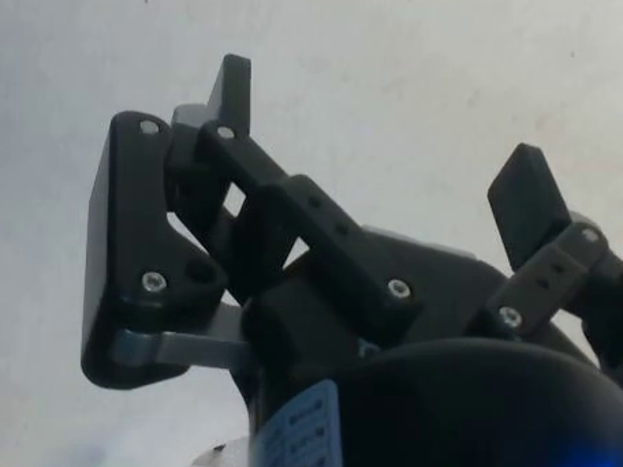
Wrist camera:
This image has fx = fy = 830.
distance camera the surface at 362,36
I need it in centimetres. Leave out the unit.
47.4
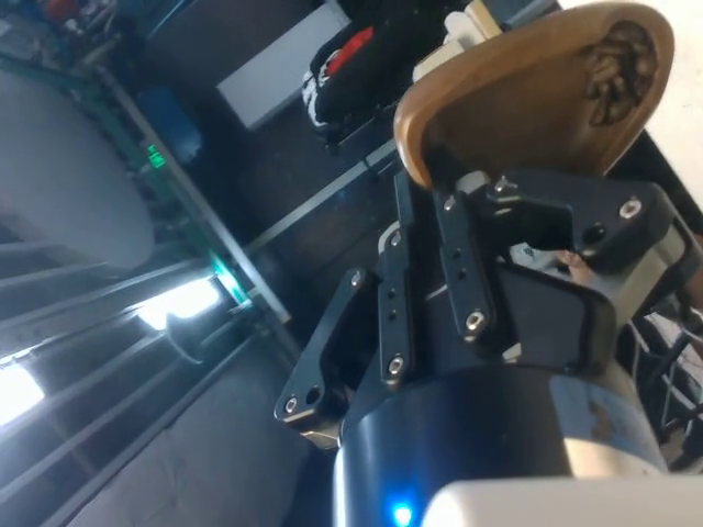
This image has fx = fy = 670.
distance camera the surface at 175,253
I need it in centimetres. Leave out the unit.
444.2
